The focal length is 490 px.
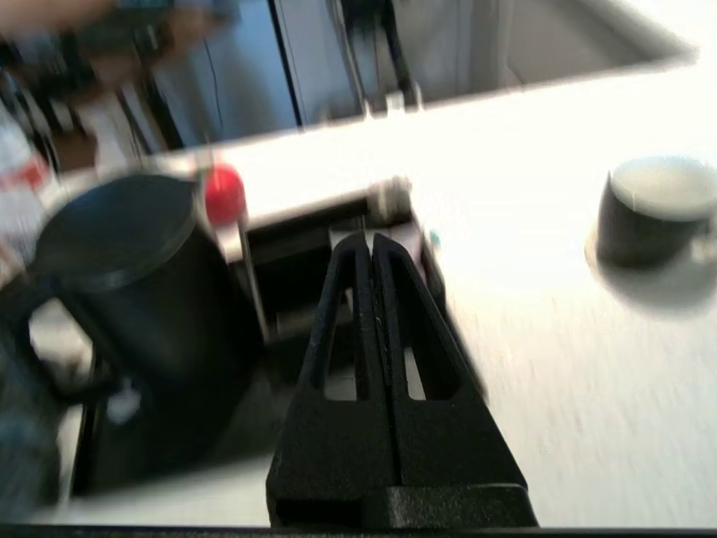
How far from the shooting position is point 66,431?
1.428ft

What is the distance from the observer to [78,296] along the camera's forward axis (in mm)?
310

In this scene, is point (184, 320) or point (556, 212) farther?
point (556, 212)

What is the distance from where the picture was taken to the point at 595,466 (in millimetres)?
389

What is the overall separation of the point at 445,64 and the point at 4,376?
185.6cm

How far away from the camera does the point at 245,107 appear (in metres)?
1.910

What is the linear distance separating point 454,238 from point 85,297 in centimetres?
37.4

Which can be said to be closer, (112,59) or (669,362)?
(669,362)

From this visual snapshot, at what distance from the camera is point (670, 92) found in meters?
0.671

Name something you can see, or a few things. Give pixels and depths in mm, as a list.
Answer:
- kettle (149,300): 327 mm

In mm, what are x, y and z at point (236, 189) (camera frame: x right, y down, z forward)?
(-148, -96, 577)

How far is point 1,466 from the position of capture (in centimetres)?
40.7

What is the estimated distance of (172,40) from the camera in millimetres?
1150

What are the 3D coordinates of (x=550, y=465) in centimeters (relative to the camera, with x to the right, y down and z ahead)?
(15.1, 15.6, 39.0)

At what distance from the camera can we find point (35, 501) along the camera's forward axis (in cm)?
38.5

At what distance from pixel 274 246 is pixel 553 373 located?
0.907 ft

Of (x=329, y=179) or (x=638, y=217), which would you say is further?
(x=329, y=179)

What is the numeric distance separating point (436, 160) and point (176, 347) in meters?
0.414
